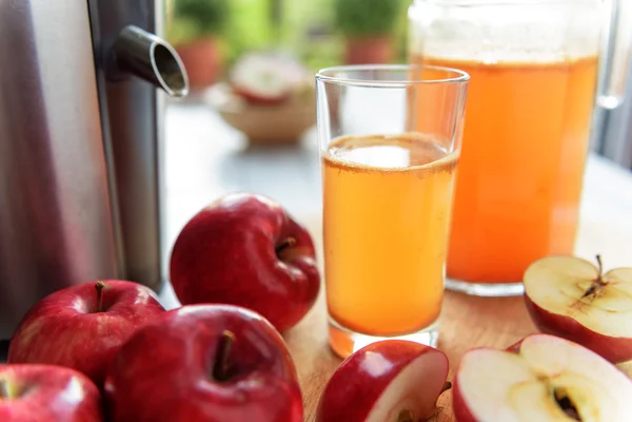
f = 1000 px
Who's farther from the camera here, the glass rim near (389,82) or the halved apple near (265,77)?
The halved apple.

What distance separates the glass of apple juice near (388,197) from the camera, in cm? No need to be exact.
48 centimeters.

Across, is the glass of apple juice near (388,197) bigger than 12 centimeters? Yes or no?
No.

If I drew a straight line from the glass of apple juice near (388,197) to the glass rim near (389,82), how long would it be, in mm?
55 millimeters.

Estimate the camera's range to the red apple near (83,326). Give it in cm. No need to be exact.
44 centimeters.

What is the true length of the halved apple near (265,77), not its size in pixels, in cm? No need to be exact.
7 centimeters.

